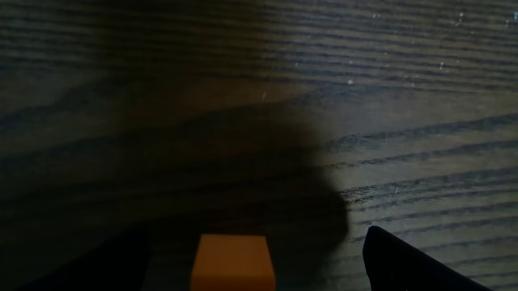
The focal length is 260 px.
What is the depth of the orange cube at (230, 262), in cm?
8.1
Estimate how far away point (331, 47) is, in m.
0.097
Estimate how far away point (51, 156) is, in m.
0.094
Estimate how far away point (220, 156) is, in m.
0.099
